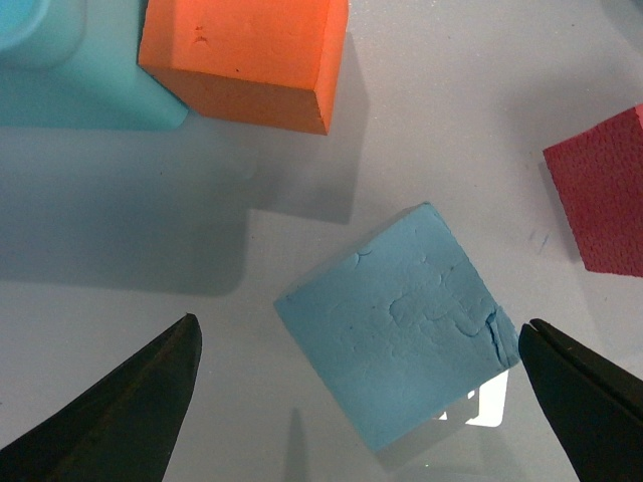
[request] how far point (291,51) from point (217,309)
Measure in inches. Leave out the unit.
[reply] 4.8
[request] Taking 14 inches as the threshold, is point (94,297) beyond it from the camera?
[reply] no
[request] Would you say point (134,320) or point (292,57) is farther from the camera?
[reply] point (134,320)
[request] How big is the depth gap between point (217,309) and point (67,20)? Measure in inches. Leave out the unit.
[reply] 3.9
